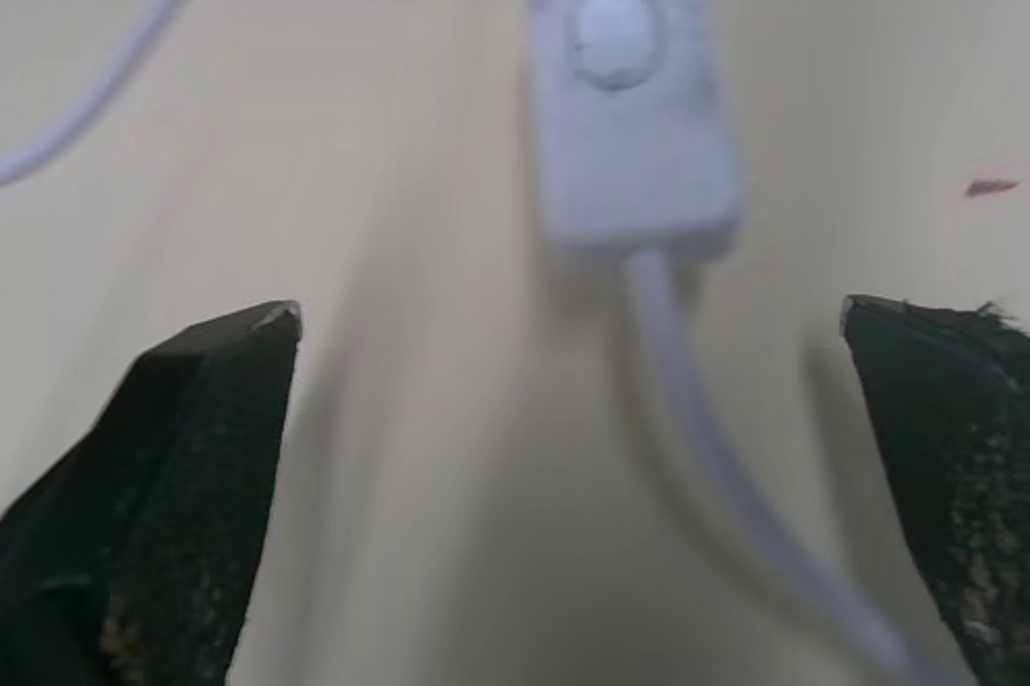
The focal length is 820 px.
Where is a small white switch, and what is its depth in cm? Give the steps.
Position in the image: (616, 42)
Edge pixels: (575, 39), (662, 39)
Span in the image = 662 - 575 = 87 px
Actual span: about 1.2 cm
Depth = focal length * actual span / span in the image = 820 * 1.2 / 87 = 11.3 cm
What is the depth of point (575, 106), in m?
0.11
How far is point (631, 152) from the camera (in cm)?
10.6
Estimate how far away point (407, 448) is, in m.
0.13
